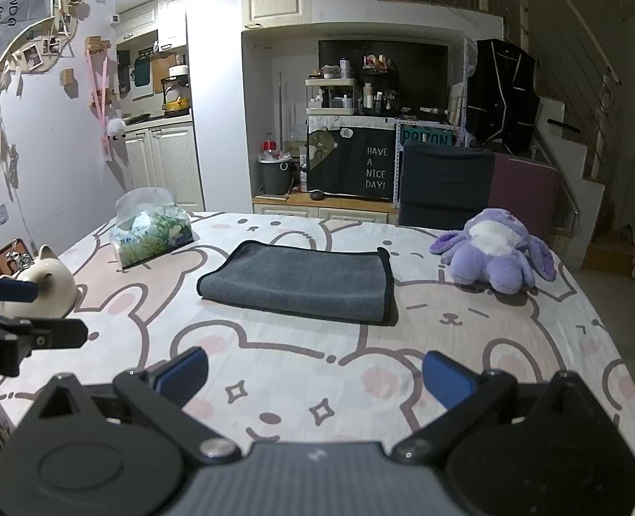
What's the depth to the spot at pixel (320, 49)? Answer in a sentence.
It's roughly 2.15 m from the lens.

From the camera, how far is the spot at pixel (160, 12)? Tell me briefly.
1.81 m.

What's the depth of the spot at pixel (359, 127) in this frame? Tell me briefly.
Roughly 2.07 m from the viewpoint.

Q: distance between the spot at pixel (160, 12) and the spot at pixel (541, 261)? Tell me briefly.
Around 2.80 m.

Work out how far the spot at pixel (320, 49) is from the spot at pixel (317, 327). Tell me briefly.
2.37 m

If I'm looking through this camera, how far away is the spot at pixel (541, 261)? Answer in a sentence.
It's about 0.53 m away.

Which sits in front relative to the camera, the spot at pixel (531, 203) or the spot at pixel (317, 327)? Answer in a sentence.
The nearer one is the spot at pixel (317, 327).

